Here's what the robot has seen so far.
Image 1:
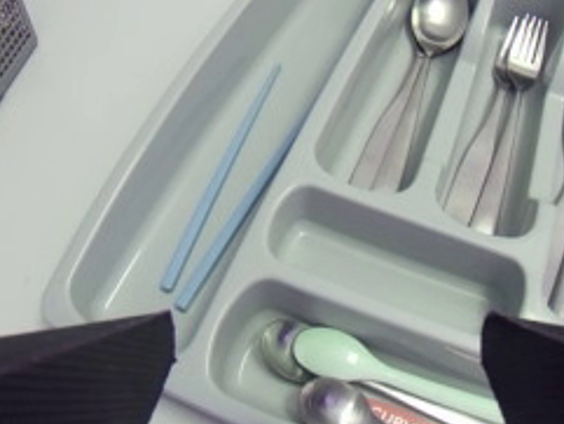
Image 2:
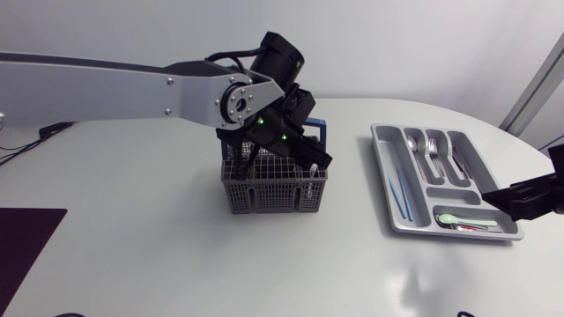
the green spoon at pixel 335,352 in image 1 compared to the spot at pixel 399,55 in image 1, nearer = green spoon at pixel 335,352 in image 1
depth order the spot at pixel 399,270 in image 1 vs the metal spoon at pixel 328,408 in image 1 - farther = spot at pixel 399,270 in image 1
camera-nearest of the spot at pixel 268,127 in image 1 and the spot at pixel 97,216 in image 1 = spot at pixel 97,216 in image 1
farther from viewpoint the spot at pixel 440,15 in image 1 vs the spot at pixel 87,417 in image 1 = spot at pixel 440,15 in image 1
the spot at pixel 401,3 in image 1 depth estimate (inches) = 14
